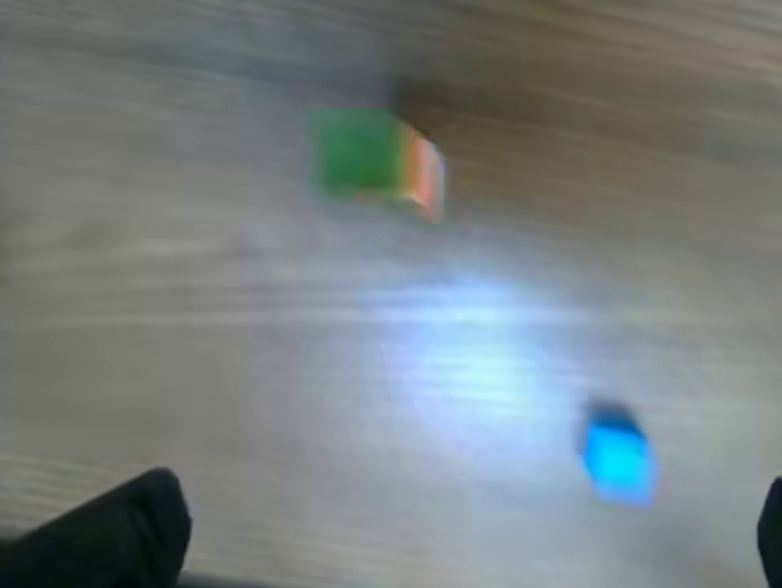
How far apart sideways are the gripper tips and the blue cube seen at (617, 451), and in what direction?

About 73 mm to the right.

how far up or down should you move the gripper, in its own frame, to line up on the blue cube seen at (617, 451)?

In the gripper's own frame, the vertical correction needed to align with the blue cube seen at (617, 451) is 128 mm down.

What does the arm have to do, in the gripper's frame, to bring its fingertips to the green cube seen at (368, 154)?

Roughly 40 mm to the left, 26 mm up and 149 mm forward.

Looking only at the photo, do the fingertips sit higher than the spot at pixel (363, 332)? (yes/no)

No.

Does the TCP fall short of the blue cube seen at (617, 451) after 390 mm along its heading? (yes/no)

No

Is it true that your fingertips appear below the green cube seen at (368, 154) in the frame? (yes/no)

Yes.

